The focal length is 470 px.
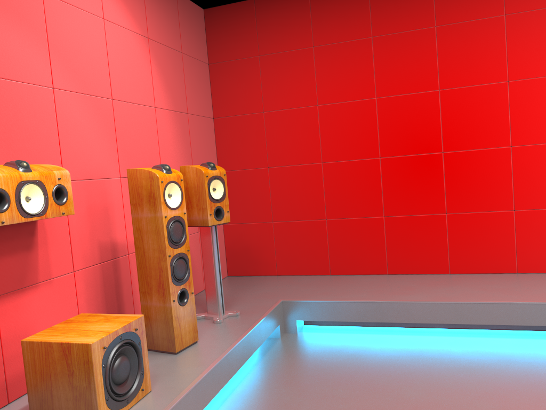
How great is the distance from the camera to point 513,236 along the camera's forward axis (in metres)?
3.72

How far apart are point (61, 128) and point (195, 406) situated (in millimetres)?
1613

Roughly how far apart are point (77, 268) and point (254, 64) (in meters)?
2.46

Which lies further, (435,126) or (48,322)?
(435,126)

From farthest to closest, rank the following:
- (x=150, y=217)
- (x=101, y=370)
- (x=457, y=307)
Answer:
(x=457, y=307)
(x=150, y=217)
(x=101, y=370)

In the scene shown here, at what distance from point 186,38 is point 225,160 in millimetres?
1114

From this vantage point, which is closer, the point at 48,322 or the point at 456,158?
the point at 48,322

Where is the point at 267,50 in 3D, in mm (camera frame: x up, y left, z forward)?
(1372, 45, 4203)

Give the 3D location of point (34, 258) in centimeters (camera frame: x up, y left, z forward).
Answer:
(-27, 118, 235)

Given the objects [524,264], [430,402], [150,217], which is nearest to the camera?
[430,402]

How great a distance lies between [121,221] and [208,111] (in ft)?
5.47

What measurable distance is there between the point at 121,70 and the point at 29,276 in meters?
1.48

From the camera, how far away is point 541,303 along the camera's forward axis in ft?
9.78

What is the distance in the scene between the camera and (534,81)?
11.7ft

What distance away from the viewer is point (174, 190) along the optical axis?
2662 millimetres

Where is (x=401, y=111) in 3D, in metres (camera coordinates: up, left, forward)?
(0.77, -1.06, 3.90)

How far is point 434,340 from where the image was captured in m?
3.15

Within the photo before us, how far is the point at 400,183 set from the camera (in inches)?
156

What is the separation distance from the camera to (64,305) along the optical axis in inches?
99.3

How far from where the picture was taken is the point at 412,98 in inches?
152

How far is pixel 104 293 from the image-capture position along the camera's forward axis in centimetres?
284

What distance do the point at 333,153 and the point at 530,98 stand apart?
5.14ft
